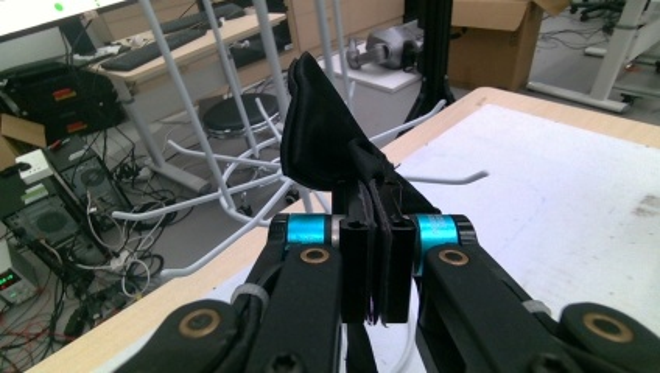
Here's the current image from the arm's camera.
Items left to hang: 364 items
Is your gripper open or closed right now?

Closed, pinching something black.

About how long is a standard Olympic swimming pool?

An Olympic swimming pool is 50 metres long.

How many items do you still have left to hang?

364 items.

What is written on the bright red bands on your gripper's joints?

The bands are blue, not red.

How far is the spot seen at x=324, y=135 from where the picture was taken?

13.1 cm

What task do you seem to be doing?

Probably hanging a black item on a rack.

